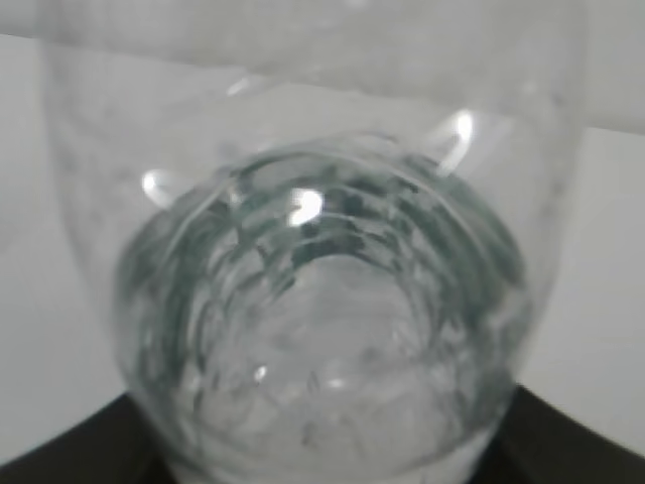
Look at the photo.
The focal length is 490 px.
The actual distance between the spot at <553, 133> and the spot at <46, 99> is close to 16.2 in.
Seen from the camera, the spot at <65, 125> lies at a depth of 15.0 in.
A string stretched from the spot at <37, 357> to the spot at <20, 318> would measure 1.2 in.
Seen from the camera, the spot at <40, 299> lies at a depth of 9.9 in.
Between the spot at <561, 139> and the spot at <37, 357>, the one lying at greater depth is the spot at <561, 139>.
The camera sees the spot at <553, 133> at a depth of 15.2 in.
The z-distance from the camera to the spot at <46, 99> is 16.3 in.
